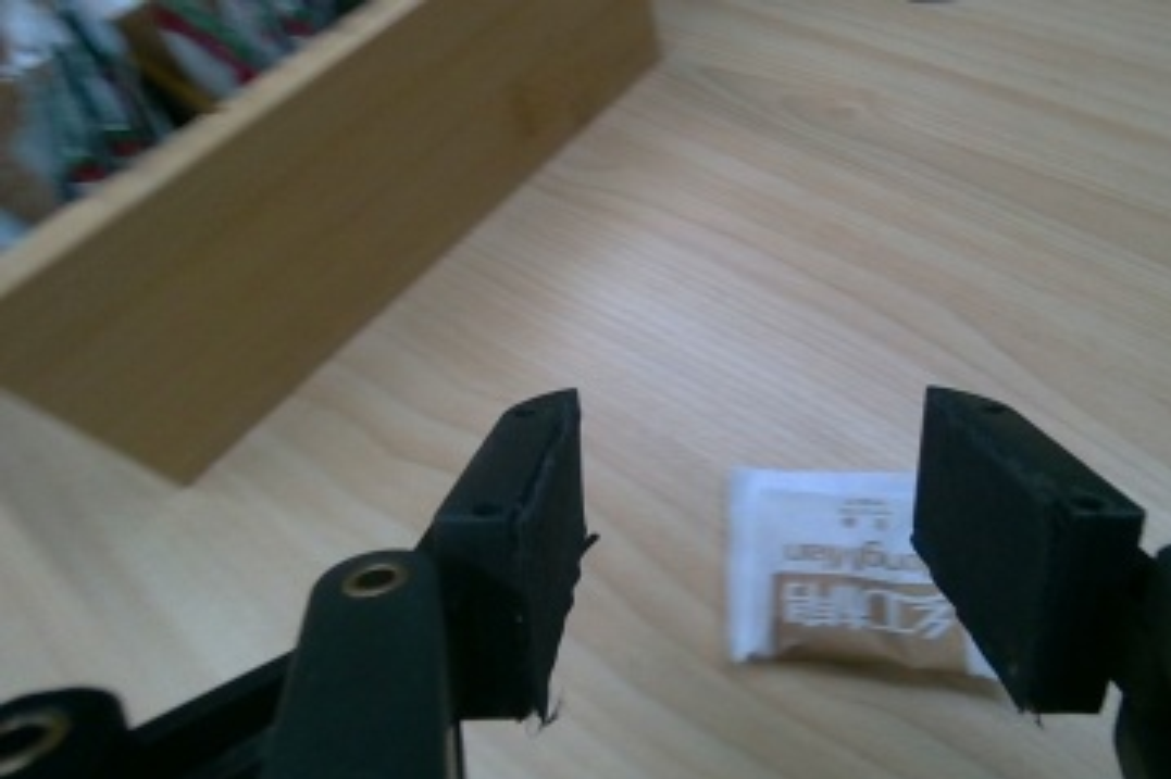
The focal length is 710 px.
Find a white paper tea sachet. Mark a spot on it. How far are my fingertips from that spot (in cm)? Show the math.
Where the fingertips would meet: pixel (745, 445), depth ≈ 11.2 cm
White paper tea sachet: pixel (849, 588), depth ≈ 16.8 cm
Ahead = object depth − fingertip depth = 16.8 − 11.2 = 5.6 cm
Right of the fingertips ≈ 2.9 cm
Down from the fingertips ≈ 3.8 cm
Total distance = √(ahead² + right² + down²) = √(5.6² + 2.9² + 3.8²) = 7.4 cm
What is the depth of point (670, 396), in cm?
20.6
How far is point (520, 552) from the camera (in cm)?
7.0
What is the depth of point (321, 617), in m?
0.06
